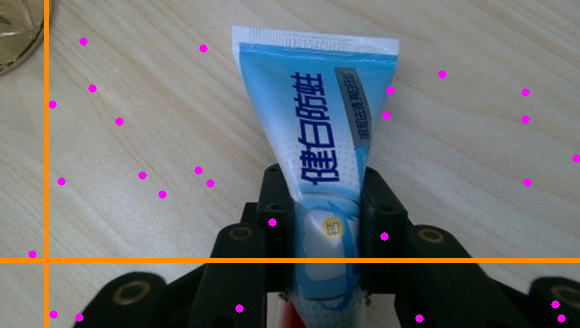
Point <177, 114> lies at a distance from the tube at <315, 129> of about 74 mm.
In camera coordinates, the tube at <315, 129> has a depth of 85 mm.
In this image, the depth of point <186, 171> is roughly 127 mm.
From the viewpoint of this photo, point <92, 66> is 137 mm away.
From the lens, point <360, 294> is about 74 mm away.
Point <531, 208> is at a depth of 115 mm.
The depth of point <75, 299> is 122 mm.
